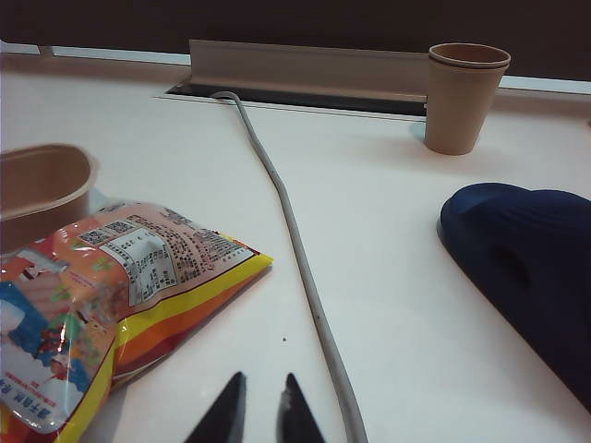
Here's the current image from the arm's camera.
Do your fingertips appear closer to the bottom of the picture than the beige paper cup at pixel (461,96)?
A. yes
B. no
A. yes
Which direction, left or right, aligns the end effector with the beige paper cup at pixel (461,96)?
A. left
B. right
B. right
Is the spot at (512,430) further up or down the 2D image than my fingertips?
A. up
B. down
B. down
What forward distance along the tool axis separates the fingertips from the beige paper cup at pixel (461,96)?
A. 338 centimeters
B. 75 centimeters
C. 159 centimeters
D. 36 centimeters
D. 36 centimeters
